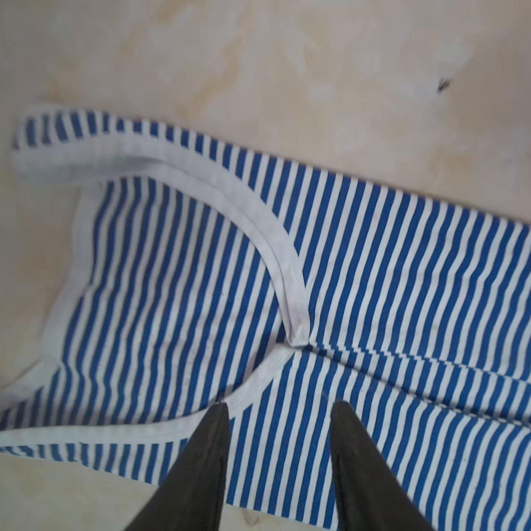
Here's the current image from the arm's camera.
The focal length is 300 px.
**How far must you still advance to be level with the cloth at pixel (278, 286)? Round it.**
around 11 cm

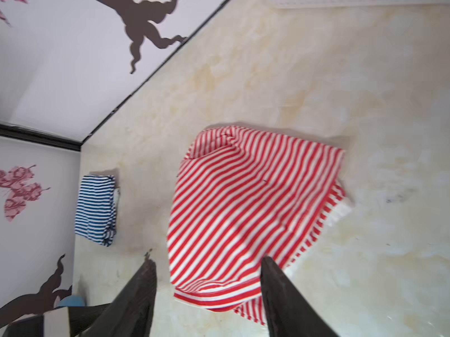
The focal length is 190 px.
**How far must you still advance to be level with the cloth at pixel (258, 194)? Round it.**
around 13 cm

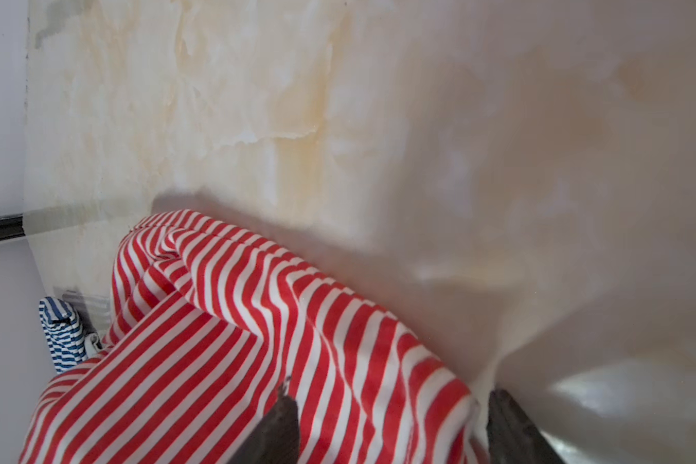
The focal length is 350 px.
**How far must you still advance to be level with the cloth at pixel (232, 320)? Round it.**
around 6 cm

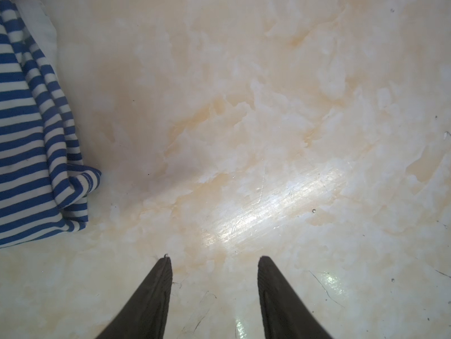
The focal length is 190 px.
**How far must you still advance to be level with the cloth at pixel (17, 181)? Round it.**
around 4 cm

